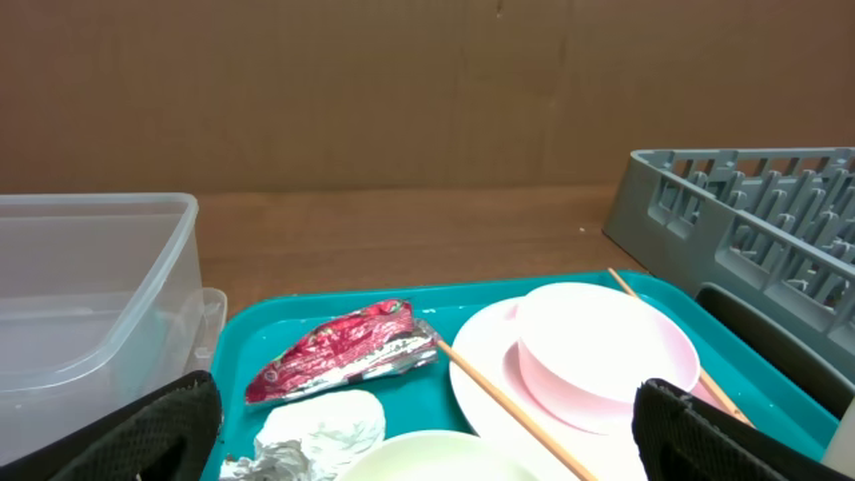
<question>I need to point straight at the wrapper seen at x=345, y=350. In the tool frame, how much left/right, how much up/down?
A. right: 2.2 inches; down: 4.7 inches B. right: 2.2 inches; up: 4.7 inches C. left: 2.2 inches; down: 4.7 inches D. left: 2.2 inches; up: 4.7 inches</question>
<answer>C</answer>
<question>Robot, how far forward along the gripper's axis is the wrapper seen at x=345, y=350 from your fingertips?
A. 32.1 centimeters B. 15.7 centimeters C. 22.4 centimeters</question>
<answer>B</answer>
